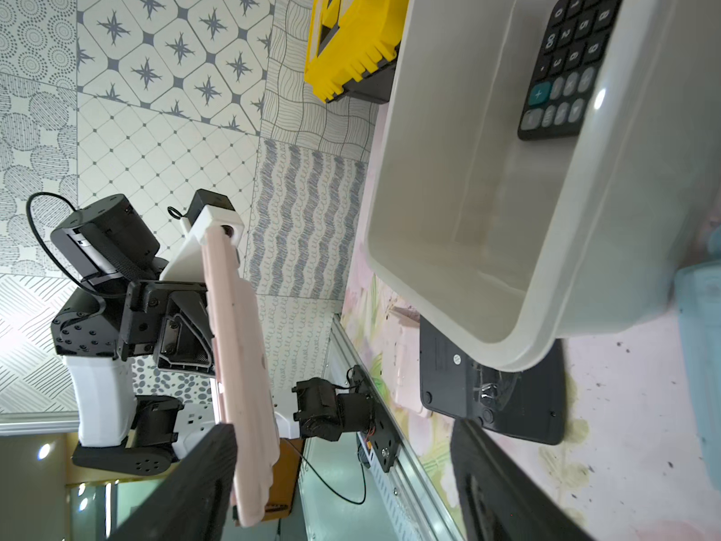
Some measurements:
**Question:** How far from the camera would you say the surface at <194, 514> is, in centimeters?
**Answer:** roughly 7.1 cm

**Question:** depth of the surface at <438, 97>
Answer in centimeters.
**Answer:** roughly 30.0 cm

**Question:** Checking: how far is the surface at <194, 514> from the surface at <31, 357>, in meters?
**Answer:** roughly 0.903 m

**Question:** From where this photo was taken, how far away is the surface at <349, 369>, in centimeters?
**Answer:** roughly 66.5 cm

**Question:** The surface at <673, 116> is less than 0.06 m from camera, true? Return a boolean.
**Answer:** false

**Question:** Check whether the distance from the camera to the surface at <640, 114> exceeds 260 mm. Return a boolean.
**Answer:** false

